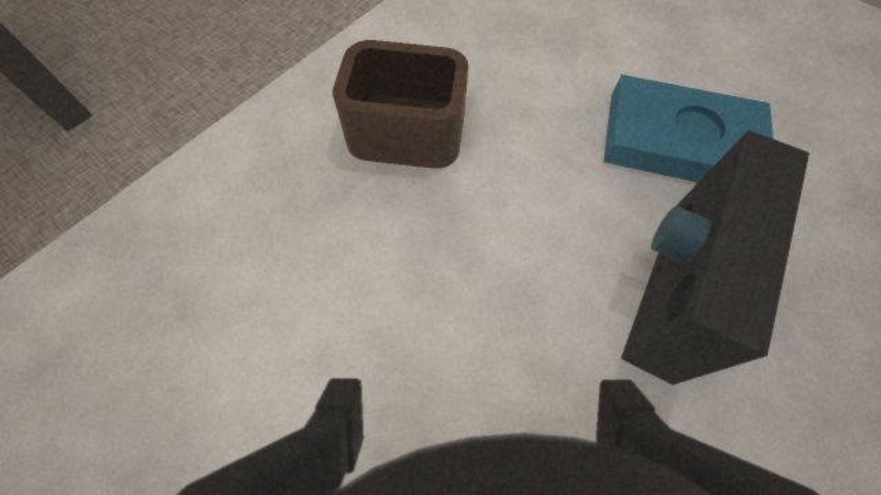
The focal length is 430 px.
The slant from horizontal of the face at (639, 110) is 0°.
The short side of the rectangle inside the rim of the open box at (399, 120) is 2in.
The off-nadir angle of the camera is 26°.
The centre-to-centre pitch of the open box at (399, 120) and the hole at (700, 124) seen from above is 8in.
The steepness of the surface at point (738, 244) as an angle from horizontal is 0°.
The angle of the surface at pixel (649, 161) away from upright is 0°.
